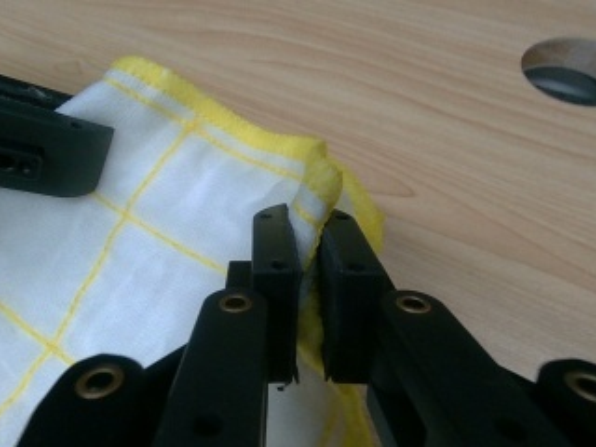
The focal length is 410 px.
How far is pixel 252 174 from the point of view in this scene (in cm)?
11.3

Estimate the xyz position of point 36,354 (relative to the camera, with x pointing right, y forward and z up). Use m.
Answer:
(-0.066, 0.096, -0.033)

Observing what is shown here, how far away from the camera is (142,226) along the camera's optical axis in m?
0.107

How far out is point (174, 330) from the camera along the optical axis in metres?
0.097

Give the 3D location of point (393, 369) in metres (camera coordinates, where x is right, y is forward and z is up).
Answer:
(0.015, 0.067, -0.024)

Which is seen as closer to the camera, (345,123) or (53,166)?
(53,166)

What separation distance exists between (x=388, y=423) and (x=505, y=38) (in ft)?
0.708

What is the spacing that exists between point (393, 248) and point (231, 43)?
0.149 metres

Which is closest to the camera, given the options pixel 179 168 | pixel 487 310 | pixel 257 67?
pixel 179 168

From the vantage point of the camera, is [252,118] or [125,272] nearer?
[125,272]

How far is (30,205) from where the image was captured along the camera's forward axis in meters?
0.109

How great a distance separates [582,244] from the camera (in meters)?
0.153

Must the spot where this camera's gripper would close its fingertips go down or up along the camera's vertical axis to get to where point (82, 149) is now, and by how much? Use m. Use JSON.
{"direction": "up", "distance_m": 0.026}

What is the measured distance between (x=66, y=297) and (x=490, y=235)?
14.4 cm

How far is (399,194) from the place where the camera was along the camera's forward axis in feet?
0.548

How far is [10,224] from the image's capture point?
108 millimetres

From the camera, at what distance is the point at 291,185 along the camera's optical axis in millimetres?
109

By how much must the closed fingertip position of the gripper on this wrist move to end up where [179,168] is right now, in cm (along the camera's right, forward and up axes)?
(-3.2, 0.1, 2.4)

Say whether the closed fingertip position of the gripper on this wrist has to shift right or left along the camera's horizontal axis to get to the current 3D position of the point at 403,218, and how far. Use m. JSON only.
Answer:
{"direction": "right", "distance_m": 0.042}

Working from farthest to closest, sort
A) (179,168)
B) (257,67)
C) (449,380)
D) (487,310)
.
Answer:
(257,67)
(487,310)
(179,168)
(449,380)

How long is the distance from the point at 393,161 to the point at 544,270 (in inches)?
2.68

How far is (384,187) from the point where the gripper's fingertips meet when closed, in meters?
0.071

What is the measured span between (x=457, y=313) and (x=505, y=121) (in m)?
0.095

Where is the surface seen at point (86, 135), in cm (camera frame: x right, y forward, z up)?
(-5.0, 9.1, 2.1)

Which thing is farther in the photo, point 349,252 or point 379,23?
point 379,23

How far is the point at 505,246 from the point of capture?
15.4cm

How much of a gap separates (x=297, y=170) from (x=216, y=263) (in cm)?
3.4
